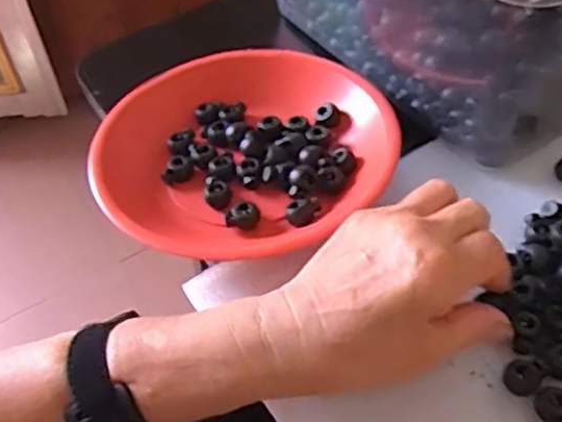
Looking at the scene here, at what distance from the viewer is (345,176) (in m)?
0.445

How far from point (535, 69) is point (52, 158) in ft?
4.196

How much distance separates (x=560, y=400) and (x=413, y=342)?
8.4cm

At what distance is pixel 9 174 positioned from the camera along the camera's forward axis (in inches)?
60.45

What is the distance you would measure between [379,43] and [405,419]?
0.817 feet

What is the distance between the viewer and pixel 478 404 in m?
0.353

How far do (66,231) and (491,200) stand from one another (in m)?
1.321

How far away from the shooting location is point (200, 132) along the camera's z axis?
1.591 feet

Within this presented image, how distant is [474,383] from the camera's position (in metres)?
0.362

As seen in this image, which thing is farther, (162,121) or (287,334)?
(162,121)

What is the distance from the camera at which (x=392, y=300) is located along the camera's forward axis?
1.020 feet

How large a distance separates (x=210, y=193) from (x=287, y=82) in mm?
113

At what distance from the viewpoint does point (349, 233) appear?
35.4cm

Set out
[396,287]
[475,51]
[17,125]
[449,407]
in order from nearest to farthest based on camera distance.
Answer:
1. [396,287]
2. [449,407]
3. [475,51]
4. [17,125]

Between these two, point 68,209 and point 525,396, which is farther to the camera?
point 68,209

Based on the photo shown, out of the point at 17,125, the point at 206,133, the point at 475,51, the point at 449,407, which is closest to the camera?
the point at 449,407

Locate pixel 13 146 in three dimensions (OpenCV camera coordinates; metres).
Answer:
(-0.582, -0.140, 1.502)

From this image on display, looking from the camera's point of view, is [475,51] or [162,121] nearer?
[475,51]

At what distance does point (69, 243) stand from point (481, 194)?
1325 mm

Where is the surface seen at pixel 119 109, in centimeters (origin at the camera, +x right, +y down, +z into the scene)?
(-11.2, -7.0, 48.1)

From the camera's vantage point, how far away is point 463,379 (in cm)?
36.5

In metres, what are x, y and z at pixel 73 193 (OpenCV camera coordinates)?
(-0.469, -0.040, 1.567)

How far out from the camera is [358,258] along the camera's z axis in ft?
1.092
